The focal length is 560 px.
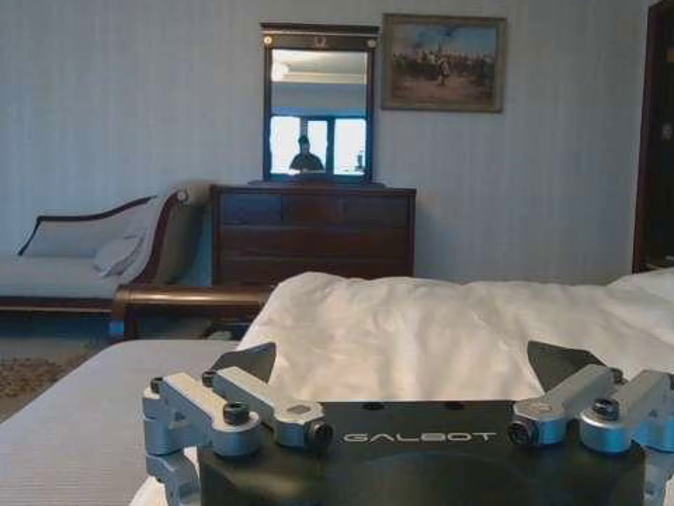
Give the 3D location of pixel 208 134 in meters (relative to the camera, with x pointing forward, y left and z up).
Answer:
(3.559, 0.815, 0.759)

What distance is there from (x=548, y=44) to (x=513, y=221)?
1184 mm

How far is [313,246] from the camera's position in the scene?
3170 millimetres

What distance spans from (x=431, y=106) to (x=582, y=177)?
1120 mm

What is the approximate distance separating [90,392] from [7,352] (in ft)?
6.696

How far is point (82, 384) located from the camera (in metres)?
1.309

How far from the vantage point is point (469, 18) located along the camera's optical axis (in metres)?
3.456

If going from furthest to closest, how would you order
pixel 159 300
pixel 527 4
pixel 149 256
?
pixel 527 4
pixel 149 256
pixel 159 300

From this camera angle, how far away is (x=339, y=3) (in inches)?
135.98

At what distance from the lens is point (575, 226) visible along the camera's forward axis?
3.625m

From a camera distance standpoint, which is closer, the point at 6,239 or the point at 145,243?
the point at 145,243

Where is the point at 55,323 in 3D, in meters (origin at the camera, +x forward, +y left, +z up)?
(3.426, 1.674, -0.420)

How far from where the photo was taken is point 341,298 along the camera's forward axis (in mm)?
1414

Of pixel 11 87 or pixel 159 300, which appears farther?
pixel 11 87

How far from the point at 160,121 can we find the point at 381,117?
140.4 centimetres

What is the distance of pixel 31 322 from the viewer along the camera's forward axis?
11.357 ft

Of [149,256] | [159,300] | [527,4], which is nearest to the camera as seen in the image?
[159,300]

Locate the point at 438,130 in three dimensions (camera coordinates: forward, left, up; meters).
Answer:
(3.552, -0.667, 0.803)

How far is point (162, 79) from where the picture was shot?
138.65 inches

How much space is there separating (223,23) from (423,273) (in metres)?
2.051

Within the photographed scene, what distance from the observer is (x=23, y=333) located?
3241mm

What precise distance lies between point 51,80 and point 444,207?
262.3 cm

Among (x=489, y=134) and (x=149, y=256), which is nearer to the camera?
(x=149, y=256)
